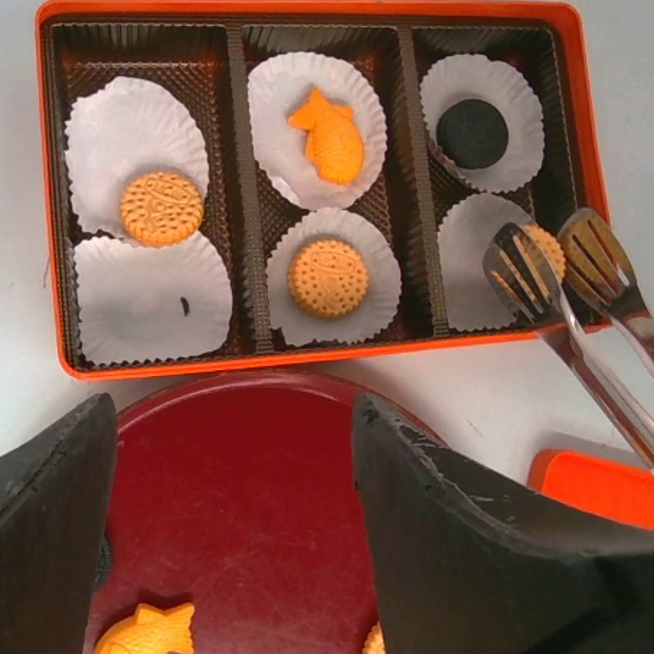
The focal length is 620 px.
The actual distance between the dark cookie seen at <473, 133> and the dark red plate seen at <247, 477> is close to 263 mm.
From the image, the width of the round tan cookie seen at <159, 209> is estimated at 48 mm.
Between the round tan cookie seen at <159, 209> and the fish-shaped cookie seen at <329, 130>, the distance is 118 mm.
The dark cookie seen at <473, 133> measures 46 mm across.
